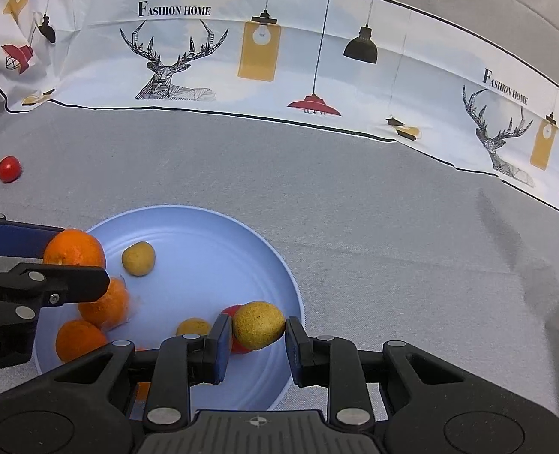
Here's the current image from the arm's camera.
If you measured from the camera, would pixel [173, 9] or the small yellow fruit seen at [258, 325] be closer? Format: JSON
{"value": "small yellow fruit seen at [258, 325]"}
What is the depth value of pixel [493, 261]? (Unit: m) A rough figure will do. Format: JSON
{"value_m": 0.33}
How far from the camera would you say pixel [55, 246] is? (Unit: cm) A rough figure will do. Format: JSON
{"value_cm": 14}
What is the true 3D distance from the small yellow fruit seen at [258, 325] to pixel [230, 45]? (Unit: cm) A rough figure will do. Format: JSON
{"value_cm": 51}
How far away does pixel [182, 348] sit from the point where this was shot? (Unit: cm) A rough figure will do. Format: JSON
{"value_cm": 9}
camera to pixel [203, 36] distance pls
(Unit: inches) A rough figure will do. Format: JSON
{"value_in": 19}
